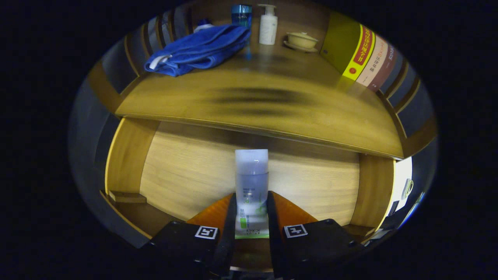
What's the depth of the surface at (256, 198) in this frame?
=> 0.117 metres
